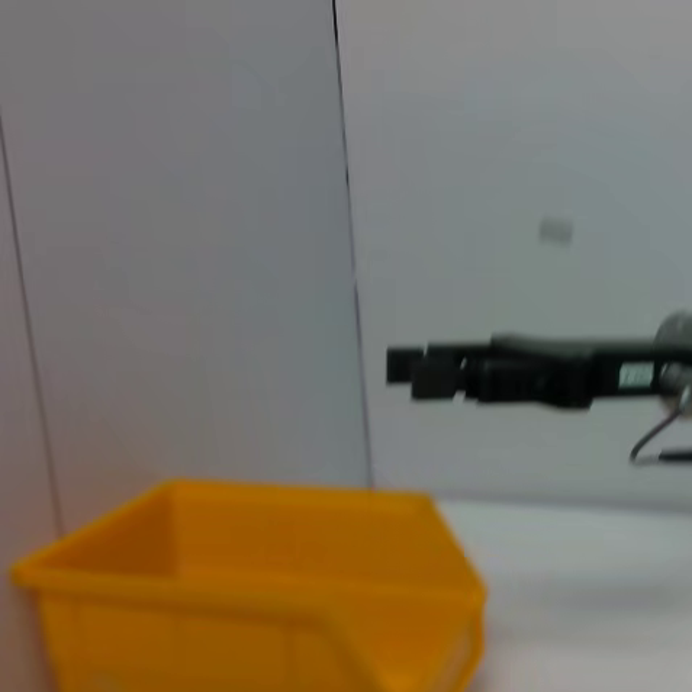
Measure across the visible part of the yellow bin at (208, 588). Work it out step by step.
Actual size ≈ 24.6 cm
Opposite edges: (32, 588), (483, 588)
Size in pixels = 483 − 32 = 451 px
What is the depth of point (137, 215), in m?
0.557
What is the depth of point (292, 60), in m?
0.736
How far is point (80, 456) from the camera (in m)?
0.514
